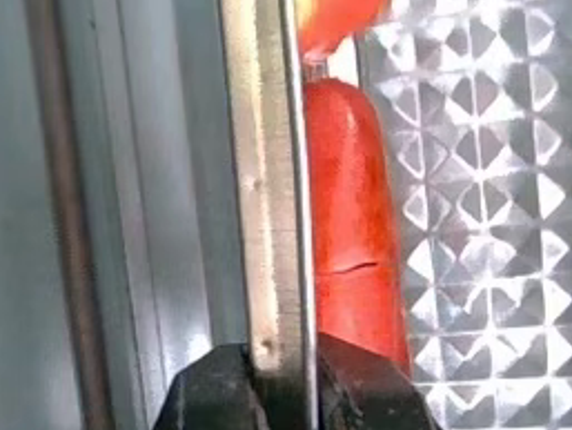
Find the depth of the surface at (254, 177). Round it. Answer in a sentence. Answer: The depth at the surface at (254, 177) is 8 cm.
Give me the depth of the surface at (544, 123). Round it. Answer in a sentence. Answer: Measured from the camera, the surface at (544, 123) is 28 cm away.
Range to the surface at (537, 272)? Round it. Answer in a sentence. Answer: The depth at the surface at (537, 272) is 28 cm.
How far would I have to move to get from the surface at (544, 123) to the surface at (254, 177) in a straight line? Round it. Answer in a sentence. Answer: The distance separating the surface at (544, 123) and the surface at (254, 177) is roughly 22 cm.
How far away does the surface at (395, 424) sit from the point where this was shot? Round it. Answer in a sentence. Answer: Relative to the camera, the surface at (395, 424) sits at a depth of 7 cm.
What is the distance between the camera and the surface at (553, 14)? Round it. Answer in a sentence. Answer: The surface at (553, 14) is at a depth of 27 cm.
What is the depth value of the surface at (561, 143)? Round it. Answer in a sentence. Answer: Seen from the camera, the surface at (561, 143) lies at a depth of 28 cm.
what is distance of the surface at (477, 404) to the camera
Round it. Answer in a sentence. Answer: The distance between the lens and the surface at (477, 404) is 28 cm.
